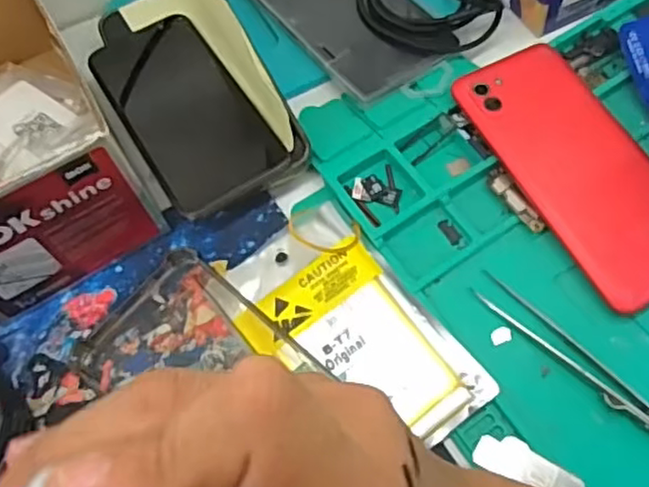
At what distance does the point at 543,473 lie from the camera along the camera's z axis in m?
0.305

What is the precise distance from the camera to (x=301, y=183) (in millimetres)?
395

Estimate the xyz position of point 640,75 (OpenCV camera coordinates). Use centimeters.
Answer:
(19.3, -10.2, 38.7)

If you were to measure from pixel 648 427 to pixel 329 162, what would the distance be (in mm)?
210

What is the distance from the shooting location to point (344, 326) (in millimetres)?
343

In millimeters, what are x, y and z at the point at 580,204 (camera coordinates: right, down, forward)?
(138, -21, 350)

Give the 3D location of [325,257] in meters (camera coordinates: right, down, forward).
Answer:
(0.002, 0.007, 0.356)

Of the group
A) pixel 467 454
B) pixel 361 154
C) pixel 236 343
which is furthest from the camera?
pixel 361 154

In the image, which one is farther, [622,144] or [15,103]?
[15,103]

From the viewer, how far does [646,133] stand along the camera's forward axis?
0.379 meters

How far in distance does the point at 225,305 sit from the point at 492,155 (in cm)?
16.8

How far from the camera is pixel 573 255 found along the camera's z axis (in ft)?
1.134

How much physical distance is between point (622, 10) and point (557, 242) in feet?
0.588

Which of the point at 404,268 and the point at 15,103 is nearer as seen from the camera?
the point at 404,268

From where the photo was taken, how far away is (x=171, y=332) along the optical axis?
35.6cm

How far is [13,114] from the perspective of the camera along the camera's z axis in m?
0.402

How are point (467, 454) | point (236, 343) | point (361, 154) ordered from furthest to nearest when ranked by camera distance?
point (361, 154) → point (236, 343) → point (467, 454)

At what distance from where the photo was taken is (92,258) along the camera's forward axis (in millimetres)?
361

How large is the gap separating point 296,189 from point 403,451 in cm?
23.9

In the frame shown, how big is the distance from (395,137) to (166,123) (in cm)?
27.1

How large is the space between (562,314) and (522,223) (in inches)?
2.07

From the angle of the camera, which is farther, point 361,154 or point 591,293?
point 361,154

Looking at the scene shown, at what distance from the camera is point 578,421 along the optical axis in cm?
31.8
